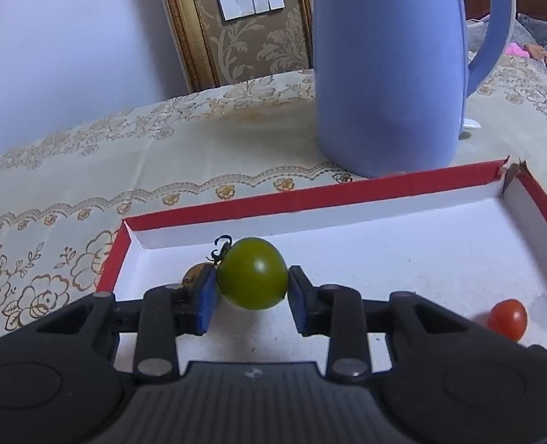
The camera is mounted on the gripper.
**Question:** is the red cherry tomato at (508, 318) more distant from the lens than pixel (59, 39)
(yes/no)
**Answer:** No.

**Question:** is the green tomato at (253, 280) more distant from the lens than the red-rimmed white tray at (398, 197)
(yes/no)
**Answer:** No.

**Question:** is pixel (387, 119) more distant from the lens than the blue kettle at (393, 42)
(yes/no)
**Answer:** Yes.

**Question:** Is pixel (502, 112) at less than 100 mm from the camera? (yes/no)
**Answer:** No.

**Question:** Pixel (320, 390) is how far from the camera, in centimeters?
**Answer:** About 5.8 cm.

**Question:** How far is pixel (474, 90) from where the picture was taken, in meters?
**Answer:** I'd estimate 0.260 m.

